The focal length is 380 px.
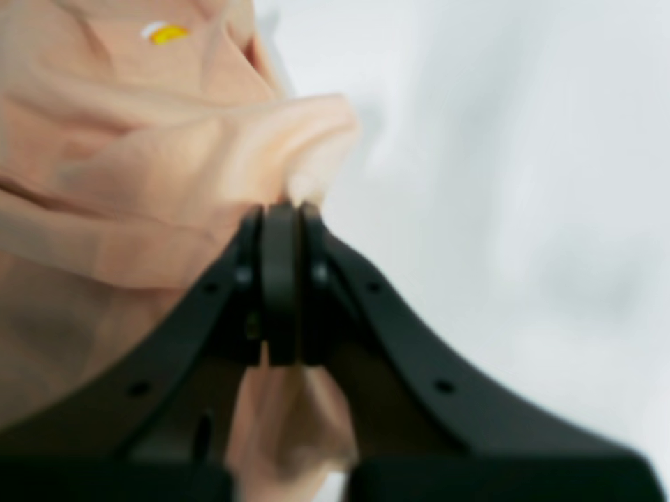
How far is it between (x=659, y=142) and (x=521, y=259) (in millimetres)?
87

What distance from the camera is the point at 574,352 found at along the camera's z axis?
199 mm

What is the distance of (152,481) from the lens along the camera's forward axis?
38mm

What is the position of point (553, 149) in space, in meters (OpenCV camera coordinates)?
(0.109, -0.052, 0.207)

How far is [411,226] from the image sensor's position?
207 mm

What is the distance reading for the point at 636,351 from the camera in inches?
7.81

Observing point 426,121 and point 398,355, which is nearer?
point 398,355

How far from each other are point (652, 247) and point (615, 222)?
0.066 feet

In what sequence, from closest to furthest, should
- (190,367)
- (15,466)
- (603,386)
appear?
(15,466), (190,367), (603,386)

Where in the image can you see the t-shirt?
(19, 209)

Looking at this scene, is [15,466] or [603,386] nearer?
[15,466]

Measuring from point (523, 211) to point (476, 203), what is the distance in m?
0.023

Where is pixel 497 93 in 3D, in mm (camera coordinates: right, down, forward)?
(83, -81, 207)

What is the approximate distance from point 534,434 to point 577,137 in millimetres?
198

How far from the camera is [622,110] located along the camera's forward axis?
206mm

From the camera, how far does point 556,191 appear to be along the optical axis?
206mm

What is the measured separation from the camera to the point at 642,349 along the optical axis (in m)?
0.198

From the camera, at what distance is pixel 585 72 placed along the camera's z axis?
0.207 meters
